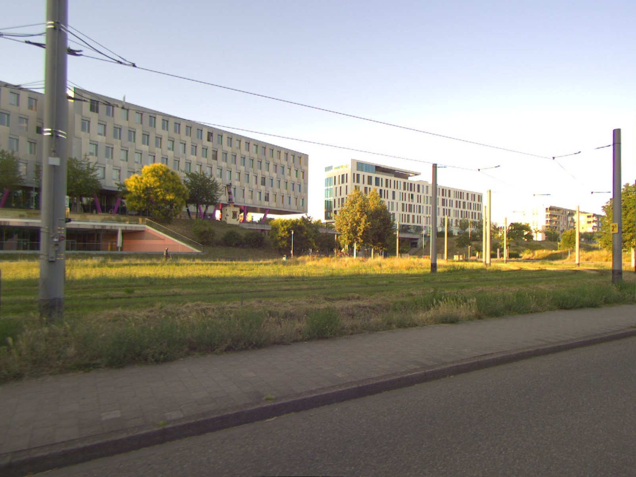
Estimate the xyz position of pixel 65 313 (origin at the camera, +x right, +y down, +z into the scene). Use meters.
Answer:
(-4.59, 1.31, 6.93)

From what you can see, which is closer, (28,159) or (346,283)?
(346,283)

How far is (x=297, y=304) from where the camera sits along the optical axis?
356 inches

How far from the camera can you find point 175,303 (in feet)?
26.6

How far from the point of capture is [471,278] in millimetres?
17033

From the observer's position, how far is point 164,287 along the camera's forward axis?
11160 millimetres

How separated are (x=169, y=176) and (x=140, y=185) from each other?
15.8 ft

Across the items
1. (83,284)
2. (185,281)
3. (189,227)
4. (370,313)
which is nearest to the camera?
(370,313)

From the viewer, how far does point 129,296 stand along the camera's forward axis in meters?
9.39

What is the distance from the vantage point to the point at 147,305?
314 inches

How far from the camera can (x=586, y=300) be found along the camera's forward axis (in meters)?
10.6

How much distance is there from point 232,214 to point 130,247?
18659 millimetres

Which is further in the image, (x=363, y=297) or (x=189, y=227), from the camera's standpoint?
(x=189, y=227)

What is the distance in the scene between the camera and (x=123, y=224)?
57.1 meters

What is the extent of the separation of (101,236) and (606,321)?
217 ft

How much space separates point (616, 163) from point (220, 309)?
18.2 m

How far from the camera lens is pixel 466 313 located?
869 cm

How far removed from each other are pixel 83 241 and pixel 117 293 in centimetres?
5544

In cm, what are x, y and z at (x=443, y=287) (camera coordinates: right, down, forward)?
(396, 151, 1263)

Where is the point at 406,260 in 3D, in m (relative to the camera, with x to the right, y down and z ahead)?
(6.62, 1.61, 29.83)

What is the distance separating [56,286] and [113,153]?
74510mm

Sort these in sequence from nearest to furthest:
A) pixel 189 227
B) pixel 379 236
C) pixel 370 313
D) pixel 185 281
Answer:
pixel 370 313
pixel 185 281
pixel 379 236
pixel 189 227

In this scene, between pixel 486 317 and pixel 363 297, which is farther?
pixel 363 297
